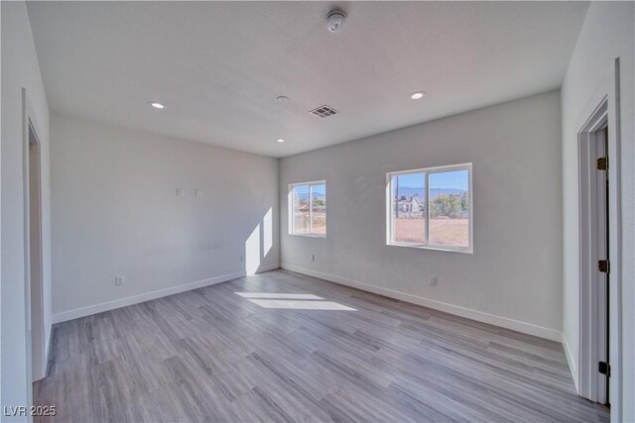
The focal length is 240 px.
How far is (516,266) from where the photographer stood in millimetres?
2818

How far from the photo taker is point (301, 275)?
5.19 meters

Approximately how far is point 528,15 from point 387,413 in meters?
2.83

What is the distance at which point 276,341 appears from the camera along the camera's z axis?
2.66 m

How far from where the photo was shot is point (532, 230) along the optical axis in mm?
2721

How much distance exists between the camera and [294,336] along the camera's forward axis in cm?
276

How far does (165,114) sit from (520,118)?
4285 mm

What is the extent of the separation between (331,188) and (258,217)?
6.01ft

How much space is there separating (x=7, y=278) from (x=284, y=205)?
4747mm

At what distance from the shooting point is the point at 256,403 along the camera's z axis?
1814mm

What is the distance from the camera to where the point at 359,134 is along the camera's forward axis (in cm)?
402

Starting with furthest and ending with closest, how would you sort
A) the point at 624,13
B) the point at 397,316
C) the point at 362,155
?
the point at 362,155 → the point at 397,316 → the point at 624,13

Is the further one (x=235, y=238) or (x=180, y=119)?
(x=235, y=238)

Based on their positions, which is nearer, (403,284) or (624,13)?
(624,13)

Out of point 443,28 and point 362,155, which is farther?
point 362,155

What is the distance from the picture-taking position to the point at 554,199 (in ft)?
8.52

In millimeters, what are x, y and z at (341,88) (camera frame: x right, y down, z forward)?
(249, -1261, 2502)

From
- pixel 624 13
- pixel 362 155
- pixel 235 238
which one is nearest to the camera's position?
pixel 624 13

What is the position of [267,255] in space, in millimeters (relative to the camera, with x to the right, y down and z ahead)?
(-1155, 1006, 5629)

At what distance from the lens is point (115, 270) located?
3.55 m

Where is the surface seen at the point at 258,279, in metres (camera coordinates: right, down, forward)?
(-1.19, 1.38, 4.92)

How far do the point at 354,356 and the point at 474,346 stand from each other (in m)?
1.27

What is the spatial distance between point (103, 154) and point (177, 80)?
2074mm
